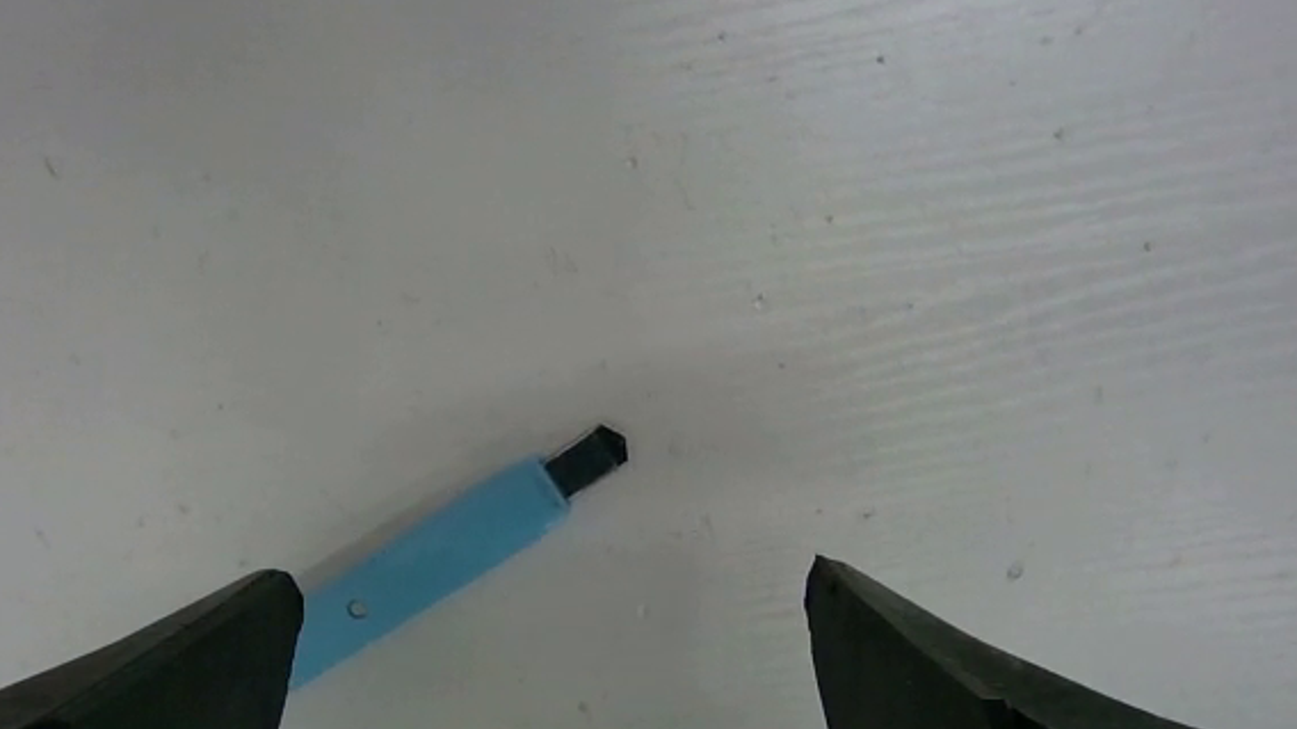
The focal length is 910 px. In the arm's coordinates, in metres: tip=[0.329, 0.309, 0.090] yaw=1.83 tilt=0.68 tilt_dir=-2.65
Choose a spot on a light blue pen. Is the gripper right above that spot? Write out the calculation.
Light blue pen: pixel (498, 517)
Where the gripper would land: (607, 496)
Offset right in the picture ≈ -0.023 m
Offset up in the picture ≈ -0.004 m
Picture right, in the arm's axes = (cos(yaw), sin(yaw)) = (cos(1.83), sin(1.83)) = (-0.256, 0.967)
Picture up, in the arm's axes = (-sin(yaw), cos(yaw)) = (-0.967, -0.256)
Move = offset right · picture right + offset up · picture up = -0.023 · (-0.256, 0.967) + (-0.004) · (-0.967, -0.256) = (0.010, -0.021) m
New position = tip + move = (0.329, 0.309) + (0.010, -0.021) = (0.339, 0.288) m
Length of the move = √(0.010² + (-0.021)²) = 0.023 m
Lined up (within 0.02 m)? 0.023 ≥ 0.02, so no
